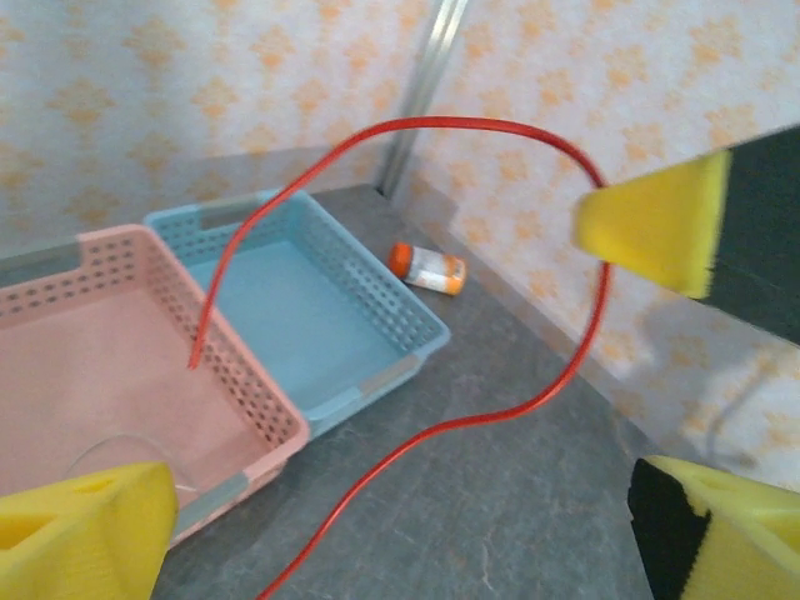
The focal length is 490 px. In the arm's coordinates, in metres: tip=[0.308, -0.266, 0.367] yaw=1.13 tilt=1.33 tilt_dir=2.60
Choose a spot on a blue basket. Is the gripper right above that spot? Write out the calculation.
Blue basket: pixel (376, 376)
Spot straight below the gripper: below the image
Error right in the image ≈ 0.074 m
Error up in the image ≈ 0.255 m
Image right, in the arm's axes = (cos(yaw), sin(yaw)) = (cos(1.13), sin(1.13)) = (0.427, 0.904)
Image up, in the arm's axes = (-sin(yaw), cos(yaw)) = (-0.904, 0.427)
Move = error right × image right + error up × image up = 0.074 × (0.427, 0.904) + 0.255 × (-0.904, 0.427) = (-0.199, 0.176) m
Target = tip + move = (0.308, -0.266) + (-0.199, 0.176) = (0.109, -0.090) m
Distance to move = √((-0.199)² + 0.176²) = 0.266 m
Lined up (within 0.02 m)? 0.266 ≥ 0.02, so no
